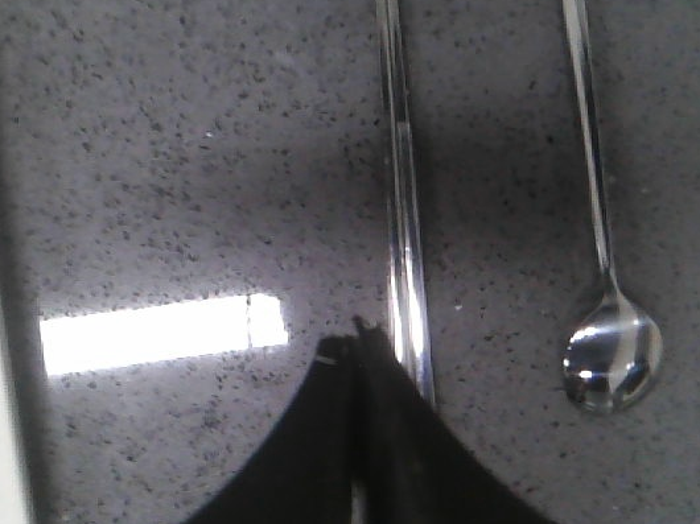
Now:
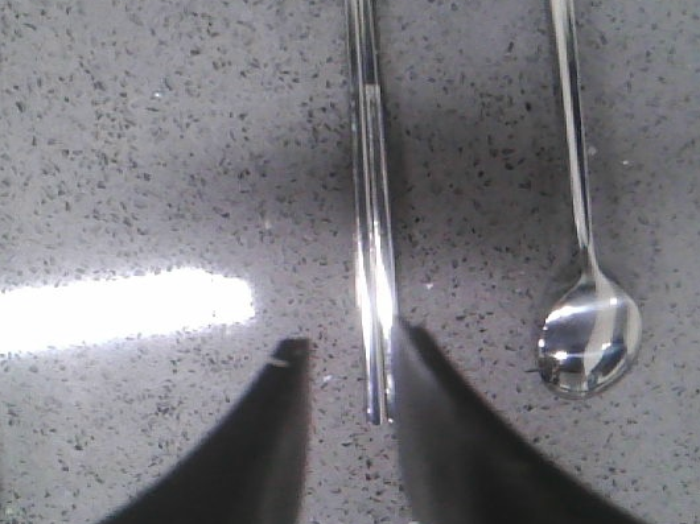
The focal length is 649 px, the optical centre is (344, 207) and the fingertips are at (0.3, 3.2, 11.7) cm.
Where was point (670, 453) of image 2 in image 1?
[694, 469]
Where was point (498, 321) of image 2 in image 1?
[524, 341]
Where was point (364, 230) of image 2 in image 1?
[397, 256]
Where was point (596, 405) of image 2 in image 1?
[621, 423]
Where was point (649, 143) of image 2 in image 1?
[666, 171]
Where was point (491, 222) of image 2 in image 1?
[517, 247]
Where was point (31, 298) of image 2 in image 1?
[92, 321]
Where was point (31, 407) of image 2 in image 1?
[88, 420]
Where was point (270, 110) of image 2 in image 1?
[310, 146]
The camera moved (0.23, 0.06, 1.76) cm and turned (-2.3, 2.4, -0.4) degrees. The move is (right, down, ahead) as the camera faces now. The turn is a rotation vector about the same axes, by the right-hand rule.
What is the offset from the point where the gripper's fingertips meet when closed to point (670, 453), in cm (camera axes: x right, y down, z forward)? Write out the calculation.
Match in image 1: (694, 469)
Lens distortion: small
With the camera's turn undone = (694, 469) rotated by (2.3, -2.4, 0.4) degrees = (653, 436)
Shift in x = 653 - 670 = -17 px
Pixels from centre = 653 - 344 = 309 px
Depth = (focal length × move right - pixels from centre × move ahead) / shift = (649 × 0.23 - 309 × 1.76) / (-17) = (149.27 - 543.84) / (-17) = -394.57 / (-17) = 23.2 cm
Right of the camera ≈ 11.5 cm
Down from the camera ≈ 8.7 cm
Offset = (right, down, depth) - fingertips = (11.5, 8.7, 23.2) - (0.3, 3.2, 11.7) = (11.2, 5.5, 11.5) cm
Is that point where the fingertips would close? no
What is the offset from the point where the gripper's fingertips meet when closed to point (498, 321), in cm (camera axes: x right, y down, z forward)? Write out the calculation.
Match in image 1: (524, 341)
Lens distortion: small
With the camera's turn undone = (524, 341) rotated by (2.3, -2.4, 0.4) degrees = (493, 314)
Shift in y = 314 - 321 = -7 px, too small to triangulate
Depth by eye ≈ 22.7 cm
Right of the camera = (x - centre x) × depth / focal length = (498 - 344) × 22.7 / 649 = 5.4 cm
Down from the camera = (y - centre y) × depth / focal length = (321 - 207) × 22.7 / 649 = 4.0 cm
Offset = (right, down, depth) - fingertips = (5.4, 4.0, 22.7) - (0.3, 3.2, 11.7) = (5.1, 0.8, 11.0) cm
Is that point where the fingertips would close? no
